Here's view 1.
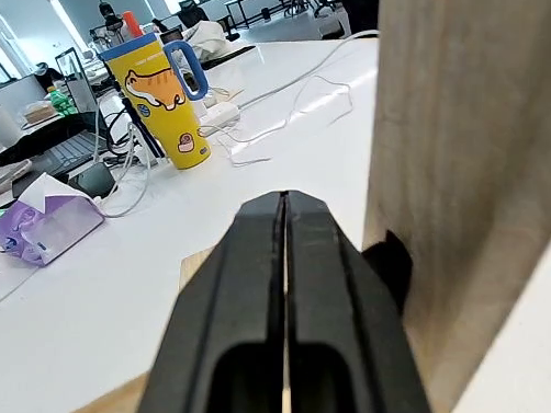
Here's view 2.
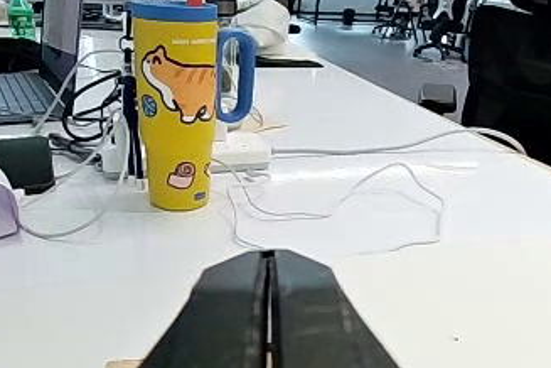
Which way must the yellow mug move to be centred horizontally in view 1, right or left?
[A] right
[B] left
A
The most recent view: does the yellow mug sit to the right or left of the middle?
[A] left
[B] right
A
